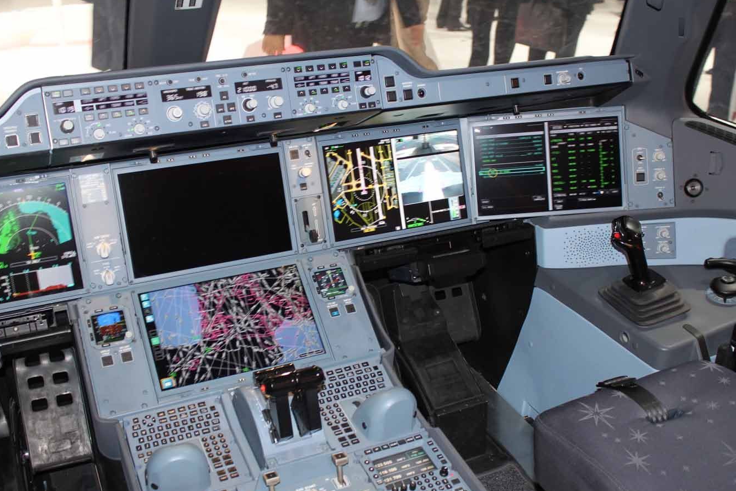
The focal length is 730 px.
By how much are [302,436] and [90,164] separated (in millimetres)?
1149

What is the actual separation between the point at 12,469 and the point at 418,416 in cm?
138

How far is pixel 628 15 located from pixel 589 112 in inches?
17.3

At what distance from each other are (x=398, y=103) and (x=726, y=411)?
1393 mm

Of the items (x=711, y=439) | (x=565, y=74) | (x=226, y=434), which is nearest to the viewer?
(x=711, y=439)

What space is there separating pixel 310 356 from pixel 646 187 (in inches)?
61.3

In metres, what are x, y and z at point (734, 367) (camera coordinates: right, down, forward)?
(1.24, 0.41, 2.48)

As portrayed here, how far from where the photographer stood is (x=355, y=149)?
2791 millimetres

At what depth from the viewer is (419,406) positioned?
115 inches

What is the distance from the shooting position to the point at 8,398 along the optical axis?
266 cm

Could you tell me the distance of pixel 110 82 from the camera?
7.37 ft

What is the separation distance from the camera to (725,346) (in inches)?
98.2

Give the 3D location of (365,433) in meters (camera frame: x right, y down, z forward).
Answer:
(-0.01, 0.58, 2.28)

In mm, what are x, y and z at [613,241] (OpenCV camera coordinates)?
(913, -13, 2725)

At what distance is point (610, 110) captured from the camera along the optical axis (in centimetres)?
301

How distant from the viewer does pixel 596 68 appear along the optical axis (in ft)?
9.35

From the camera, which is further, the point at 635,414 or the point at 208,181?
the point at 208,181

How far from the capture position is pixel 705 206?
9.65 ft

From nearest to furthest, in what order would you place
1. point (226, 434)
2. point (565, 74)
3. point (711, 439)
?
point (711, 439)
point (226, 434)
point (565, 74)

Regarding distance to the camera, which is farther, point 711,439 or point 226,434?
point 226,434

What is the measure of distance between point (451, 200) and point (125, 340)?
4.35 feet

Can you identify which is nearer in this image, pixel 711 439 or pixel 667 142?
pixel 711 439

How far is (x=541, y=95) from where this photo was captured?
9.19 feet
